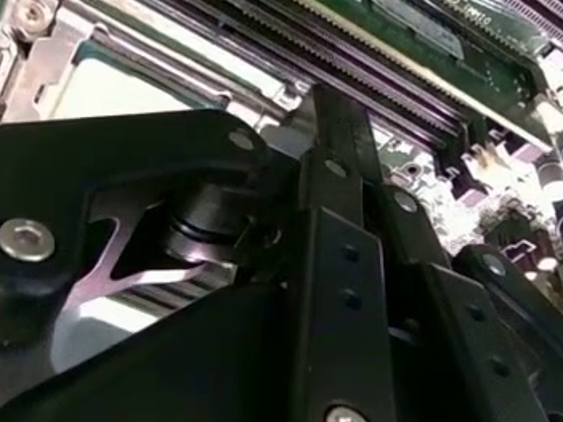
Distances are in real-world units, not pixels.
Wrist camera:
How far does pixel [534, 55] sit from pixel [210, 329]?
4.8 inches.
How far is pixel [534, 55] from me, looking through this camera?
6.3 inches.
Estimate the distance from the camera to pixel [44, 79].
6.7 inches.
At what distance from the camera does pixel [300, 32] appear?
6.1 inches.
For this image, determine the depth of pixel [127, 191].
3.8 inches.
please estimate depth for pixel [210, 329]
3.1 inches.
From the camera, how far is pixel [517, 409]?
3.1 inches.
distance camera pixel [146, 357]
2.9 inches.
